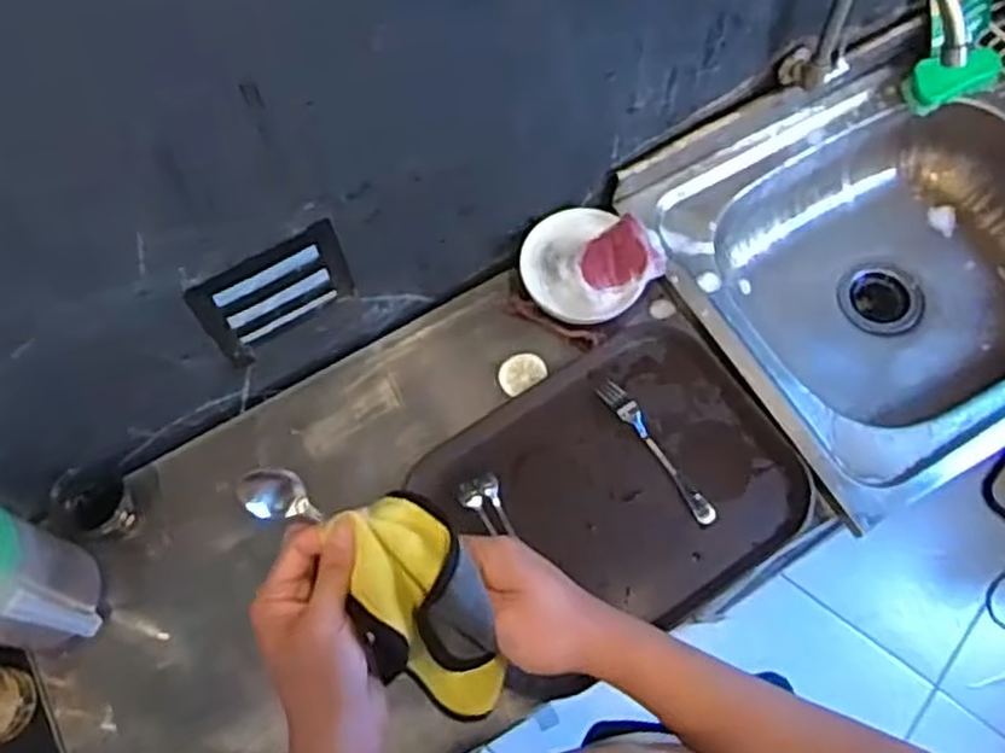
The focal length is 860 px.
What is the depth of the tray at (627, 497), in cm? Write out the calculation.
Endpoints: (457, 529), (706, 346)
Physical size ≈ 34.2 cm
Size in the image = sqrt((706 - 457)^2 + (529 - 346)^2) = 309 px
Distance = focal length * physical size / size in the image = 860 * 34.2 / 309 = 95.2 cm
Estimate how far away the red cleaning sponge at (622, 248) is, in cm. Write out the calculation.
Endpoints: (581, 276), (657, 240)
Physical size ≈ 9.8 cm
Size in the image = sqrt((657 - 581)^2 + (276 - 240)^2) = 84 px
Distance = focal length * physical size / size in the image = 860 * 9.8 / 84 = 100.3 cm
